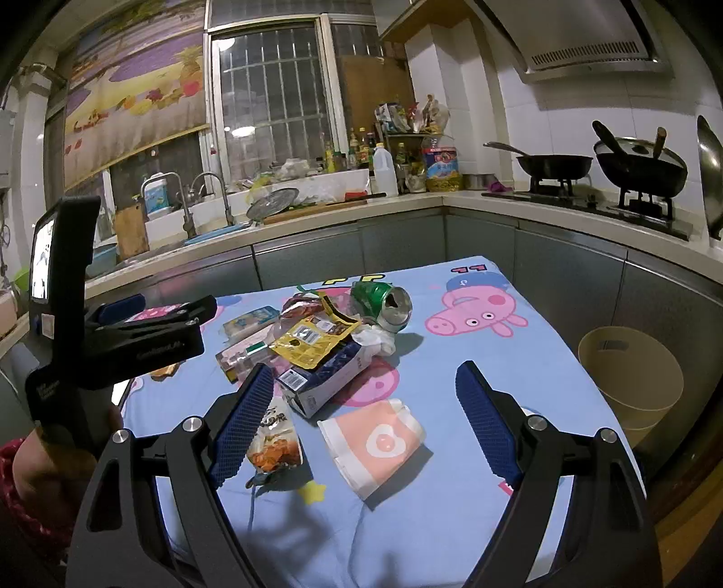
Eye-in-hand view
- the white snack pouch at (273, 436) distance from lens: 26.7 cm.
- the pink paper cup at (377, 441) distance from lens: 22.3 cm.
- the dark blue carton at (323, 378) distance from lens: 29.8 cm.
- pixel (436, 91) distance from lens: 118.2 cm.
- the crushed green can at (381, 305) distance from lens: 35.7 cm.
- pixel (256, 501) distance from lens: 20.2 cm.
